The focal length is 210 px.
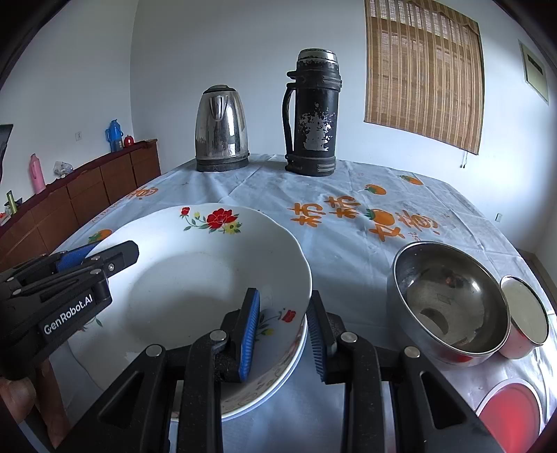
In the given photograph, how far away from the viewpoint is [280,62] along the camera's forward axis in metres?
1.31

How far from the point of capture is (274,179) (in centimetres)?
47.5

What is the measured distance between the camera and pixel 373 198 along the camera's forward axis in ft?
1.34

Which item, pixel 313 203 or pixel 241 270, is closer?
pixel 241 270

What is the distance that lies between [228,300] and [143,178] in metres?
2.40

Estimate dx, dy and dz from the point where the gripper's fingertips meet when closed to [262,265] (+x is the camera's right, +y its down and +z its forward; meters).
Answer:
(-0.015, -0.017, 0.031)

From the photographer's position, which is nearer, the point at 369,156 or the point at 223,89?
the point at 223,89

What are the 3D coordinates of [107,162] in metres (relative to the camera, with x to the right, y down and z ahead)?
(-1.594, -0.714, 1.387)

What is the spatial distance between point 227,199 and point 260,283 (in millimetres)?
269

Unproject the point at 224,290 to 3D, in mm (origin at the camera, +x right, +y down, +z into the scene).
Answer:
(-43, 39, 157)

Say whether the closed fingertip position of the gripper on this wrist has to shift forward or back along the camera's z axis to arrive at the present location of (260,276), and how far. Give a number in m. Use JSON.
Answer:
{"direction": "forward", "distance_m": 0.027}

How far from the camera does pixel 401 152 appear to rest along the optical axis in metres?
1.48

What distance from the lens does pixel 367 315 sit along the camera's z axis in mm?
179

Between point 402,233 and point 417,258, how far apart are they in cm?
14.4

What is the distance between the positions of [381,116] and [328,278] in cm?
175.5

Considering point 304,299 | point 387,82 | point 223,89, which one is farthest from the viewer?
point 387,82

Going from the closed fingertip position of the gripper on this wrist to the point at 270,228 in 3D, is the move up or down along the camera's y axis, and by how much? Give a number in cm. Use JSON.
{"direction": "up", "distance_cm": 4.6}

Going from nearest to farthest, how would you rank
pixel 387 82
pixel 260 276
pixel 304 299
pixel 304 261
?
1. pixel 304 299
2. pixel 304 261
3. pixel 260 276
4. pixel 387 82

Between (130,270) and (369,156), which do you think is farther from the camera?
(369,156)

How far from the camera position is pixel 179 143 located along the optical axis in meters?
1.93

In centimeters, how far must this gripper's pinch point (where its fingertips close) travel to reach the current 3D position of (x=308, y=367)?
6.4

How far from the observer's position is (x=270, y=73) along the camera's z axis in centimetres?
137.7

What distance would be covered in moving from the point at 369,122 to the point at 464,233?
1.52m

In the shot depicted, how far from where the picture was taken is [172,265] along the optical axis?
0.17 m

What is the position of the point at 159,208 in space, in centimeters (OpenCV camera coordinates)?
(-22.9, -5.9, 35.7)

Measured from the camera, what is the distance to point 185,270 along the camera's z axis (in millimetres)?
169

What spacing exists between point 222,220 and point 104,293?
12.4 centimetres
